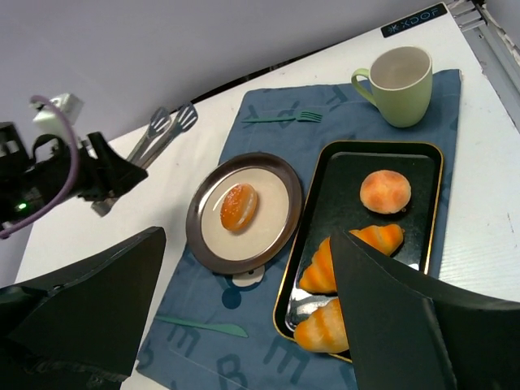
1. If I'm looking through this camera, how far away is the black gold-rimmed rectangular tray?
The black gold-rimmed rectangular tray sits about 20.6 inches away.
2. If I'm looking through this camera, how far away is the round dark-rimmed cream plate?
The round dark-rimmed cream plate sits about 21.0 inches away.
3. If I'm looking through this camera, how far away is the small golden-orange oval bread located at [239, 205]?
The small golden-orange oval bread located at [239, 205] sits about 20.8 inches away.
4. If I'm looking through this camera, how far away is the green fork located at [304, 115]?
The green fork located at [304, 115] sits about 23.6 inches away.
5. If I'm looking through this camera, how far away is the small round plain bun located at [385, 194]?
The small round plain bun located at [385, 194] sits about 17.0 inches away.
6. Does the round dark-rimmed cream plate measure less than 20 inches from side to side? (Y/N)
Y
